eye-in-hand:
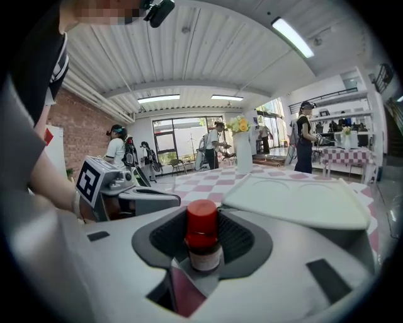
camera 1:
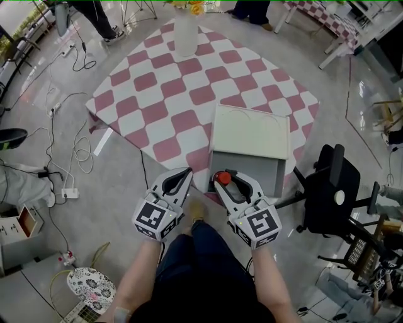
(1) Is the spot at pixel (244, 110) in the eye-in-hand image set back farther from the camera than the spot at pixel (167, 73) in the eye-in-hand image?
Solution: yes
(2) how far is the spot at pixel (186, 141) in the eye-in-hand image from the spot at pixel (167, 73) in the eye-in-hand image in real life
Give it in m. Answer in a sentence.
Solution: The distance of the spot at pixel (167, 73) in the eye-in-hand image from the spot at pixel (186, 141) in the eye-in-hand image is about 3.00 m.
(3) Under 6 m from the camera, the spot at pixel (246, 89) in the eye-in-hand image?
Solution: yes
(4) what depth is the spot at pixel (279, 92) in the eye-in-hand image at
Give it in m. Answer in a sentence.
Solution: The distance from the camera to the spot at pixel (279, 92) in the eye-in-hand image comes out to 2.60 m.
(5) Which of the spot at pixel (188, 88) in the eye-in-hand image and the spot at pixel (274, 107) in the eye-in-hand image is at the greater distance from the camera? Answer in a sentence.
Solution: Of the spot at pixel (188, 88) in the eye-in-hand image and the spot at pixel (274, 107) in the eye-in-hand image, the one sitting further away is the spot at pixel (274, 107) in the eye-in-hand image.
